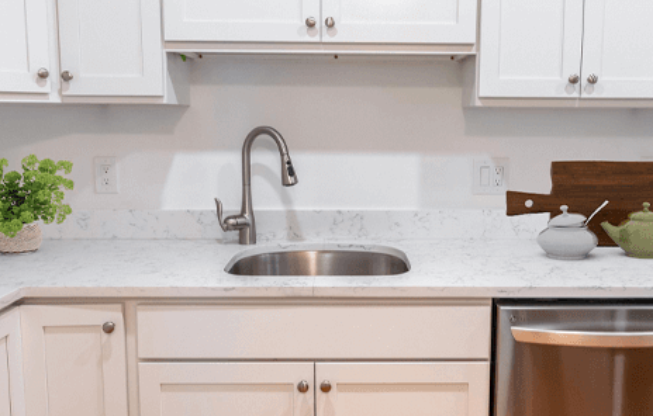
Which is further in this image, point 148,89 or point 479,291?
point 148,89

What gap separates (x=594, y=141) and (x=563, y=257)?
560 millimetres

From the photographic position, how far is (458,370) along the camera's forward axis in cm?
154

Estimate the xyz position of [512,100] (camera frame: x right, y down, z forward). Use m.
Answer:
(0.57, -0.33, 1.80)

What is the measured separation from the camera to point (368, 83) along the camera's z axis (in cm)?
209

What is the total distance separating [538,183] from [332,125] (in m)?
0.75

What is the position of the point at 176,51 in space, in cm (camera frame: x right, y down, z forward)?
(-44, -47, 183)

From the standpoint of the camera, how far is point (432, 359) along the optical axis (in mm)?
1548

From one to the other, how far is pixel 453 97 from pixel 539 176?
41 centimetres

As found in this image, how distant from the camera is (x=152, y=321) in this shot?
1.57 meters

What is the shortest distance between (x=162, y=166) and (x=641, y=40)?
160cm

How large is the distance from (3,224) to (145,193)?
0.48 m

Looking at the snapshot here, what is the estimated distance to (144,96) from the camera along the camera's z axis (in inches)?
72.0

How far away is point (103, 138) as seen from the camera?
7.06 feet

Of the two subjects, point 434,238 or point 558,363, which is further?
point 434,238

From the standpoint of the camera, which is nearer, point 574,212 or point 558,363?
point 558,363

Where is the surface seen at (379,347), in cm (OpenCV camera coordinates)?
(14, 36, 155)

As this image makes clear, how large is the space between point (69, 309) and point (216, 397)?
0.43m

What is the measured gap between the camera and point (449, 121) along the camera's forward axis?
6.87 ft

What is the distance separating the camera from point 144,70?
181 centimetres

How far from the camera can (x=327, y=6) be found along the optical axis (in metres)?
1.74
